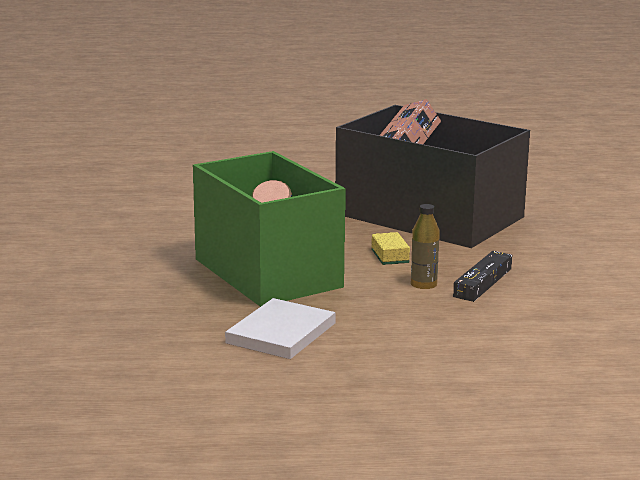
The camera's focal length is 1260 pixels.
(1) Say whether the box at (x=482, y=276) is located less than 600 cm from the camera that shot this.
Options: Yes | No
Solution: Yes
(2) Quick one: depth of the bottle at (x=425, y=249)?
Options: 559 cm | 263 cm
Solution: 263 cm
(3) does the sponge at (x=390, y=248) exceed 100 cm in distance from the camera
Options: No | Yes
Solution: Yes
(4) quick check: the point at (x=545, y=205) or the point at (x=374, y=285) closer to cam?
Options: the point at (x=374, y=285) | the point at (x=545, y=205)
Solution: the point at (x=374, y=285)
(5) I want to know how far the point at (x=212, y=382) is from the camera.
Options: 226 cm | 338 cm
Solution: 226 cm
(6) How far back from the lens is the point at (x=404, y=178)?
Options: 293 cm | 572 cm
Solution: 293 cm
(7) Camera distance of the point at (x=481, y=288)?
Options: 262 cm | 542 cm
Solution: 262 cm
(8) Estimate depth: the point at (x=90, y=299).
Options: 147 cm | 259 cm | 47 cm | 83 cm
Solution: 259 cm
